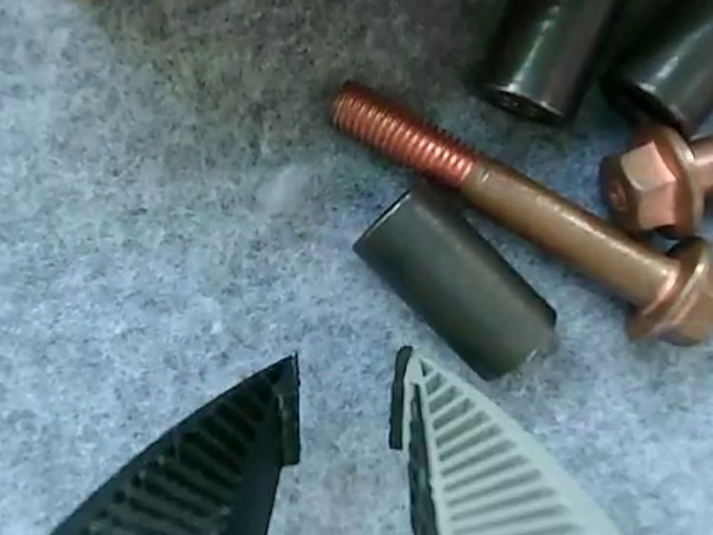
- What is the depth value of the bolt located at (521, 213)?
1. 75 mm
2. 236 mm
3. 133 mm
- 3.
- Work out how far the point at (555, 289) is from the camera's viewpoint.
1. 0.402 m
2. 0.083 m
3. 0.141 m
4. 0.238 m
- 3.
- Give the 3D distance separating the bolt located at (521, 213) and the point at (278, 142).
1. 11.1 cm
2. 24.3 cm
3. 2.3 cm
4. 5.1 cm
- 4.
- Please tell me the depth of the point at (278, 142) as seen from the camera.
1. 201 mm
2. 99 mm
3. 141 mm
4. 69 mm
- 3.
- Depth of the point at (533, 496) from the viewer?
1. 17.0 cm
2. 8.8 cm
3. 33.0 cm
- 2.
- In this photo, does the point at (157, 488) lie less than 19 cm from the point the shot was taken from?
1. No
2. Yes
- 2.
